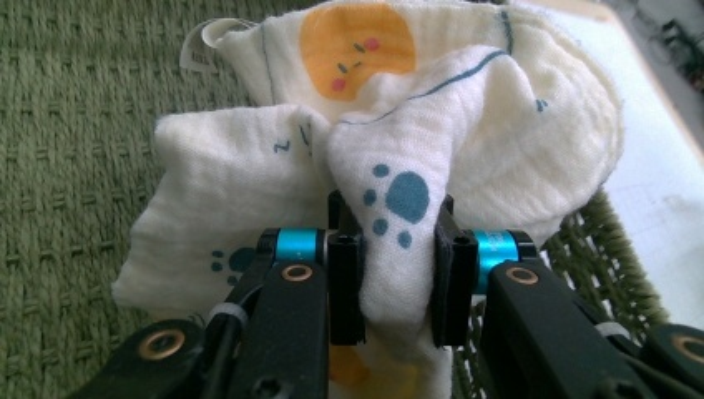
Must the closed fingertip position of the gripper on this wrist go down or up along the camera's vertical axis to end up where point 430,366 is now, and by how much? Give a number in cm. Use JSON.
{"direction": "down", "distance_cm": 3.5}

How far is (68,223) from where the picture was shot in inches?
6.36

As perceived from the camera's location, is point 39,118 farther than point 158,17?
No

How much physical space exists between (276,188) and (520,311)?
0.068 m

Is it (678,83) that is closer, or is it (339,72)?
(339,72)

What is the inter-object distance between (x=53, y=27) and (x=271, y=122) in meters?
0.180

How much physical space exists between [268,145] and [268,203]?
0.055 ft

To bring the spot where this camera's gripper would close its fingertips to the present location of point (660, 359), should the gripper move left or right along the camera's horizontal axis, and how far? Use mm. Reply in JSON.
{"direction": "right", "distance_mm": 37}

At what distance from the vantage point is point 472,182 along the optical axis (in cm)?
10.4

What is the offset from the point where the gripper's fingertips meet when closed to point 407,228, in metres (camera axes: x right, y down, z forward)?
(0.002, 0.000, -0.029)

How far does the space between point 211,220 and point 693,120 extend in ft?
11.000

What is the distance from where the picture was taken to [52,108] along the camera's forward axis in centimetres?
17.7

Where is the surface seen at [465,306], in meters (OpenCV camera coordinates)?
(0.025, 0.024, 0.079)

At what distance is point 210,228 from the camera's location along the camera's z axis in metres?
0.102

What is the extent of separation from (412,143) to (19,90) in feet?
0.650

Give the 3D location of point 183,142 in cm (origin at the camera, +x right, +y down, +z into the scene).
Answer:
(-4.4, -1.5, 9.5)

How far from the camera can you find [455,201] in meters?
0.106

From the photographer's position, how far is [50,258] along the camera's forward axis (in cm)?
15.4

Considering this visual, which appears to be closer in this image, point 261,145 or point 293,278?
point 293,278

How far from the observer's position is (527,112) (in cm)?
9.7

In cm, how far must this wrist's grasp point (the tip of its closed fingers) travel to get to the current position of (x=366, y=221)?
2.8

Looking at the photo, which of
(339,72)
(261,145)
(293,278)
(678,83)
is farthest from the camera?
(678,83)

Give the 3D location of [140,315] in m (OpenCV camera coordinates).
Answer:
(-0.094, 0.052, 0.160)

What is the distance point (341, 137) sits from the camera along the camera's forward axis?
94 millimetres

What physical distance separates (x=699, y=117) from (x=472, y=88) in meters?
3.438

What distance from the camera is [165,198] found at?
9.8 cm

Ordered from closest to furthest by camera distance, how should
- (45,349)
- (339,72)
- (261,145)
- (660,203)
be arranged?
(261,145) < (339,72) < (45,349) < (660,203)
